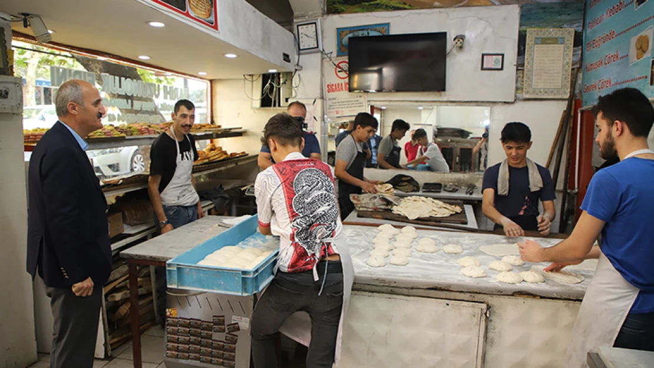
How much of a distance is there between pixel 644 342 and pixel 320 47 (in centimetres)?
503

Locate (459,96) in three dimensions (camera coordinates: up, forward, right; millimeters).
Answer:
(1160, 5449, 1767)

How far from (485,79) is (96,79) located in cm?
454

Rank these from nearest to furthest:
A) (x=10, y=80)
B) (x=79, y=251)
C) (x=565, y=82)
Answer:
(x=79, y=251) < (x=10, y=80) < (x=565, y=82)

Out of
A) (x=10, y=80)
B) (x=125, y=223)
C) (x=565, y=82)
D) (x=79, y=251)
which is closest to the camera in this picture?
(x=79, y=251)

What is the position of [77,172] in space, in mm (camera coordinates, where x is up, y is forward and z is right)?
(62, 2141, -1303)

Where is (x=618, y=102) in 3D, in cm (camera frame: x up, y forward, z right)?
(35, 174, 124)

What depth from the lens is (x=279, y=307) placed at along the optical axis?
2092 mm

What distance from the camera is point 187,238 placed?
290 centimetres

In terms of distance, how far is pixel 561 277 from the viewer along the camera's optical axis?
2293 mm

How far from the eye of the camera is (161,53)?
4.20 metres

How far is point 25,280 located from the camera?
9.61 feet

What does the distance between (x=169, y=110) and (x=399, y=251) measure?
3839 millimetres

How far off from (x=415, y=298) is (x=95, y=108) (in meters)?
2.10

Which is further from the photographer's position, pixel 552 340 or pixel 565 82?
pixel 565 82

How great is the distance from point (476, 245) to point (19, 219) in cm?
324

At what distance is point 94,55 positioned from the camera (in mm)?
3994

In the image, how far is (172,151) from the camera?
358 cm

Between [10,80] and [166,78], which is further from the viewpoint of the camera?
[166,78]

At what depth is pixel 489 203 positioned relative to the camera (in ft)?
10.6

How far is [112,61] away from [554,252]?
4.35m

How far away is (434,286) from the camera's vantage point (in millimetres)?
2277
